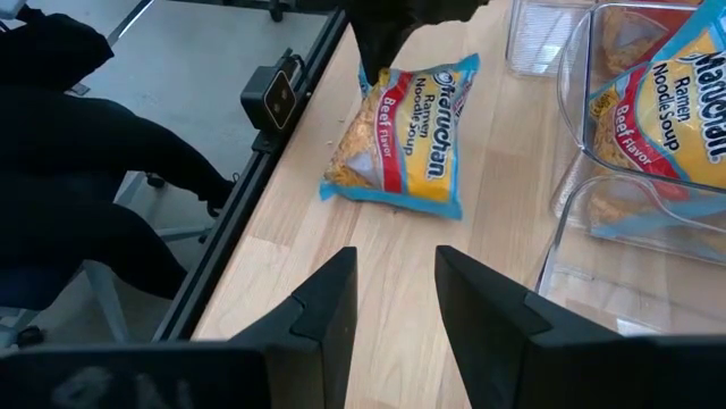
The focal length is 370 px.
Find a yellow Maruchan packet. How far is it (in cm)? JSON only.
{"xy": [394, 164], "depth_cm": 29.4}
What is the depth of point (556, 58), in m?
0.353
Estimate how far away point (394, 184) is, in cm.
29.5
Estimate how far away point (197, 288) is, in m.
0.303
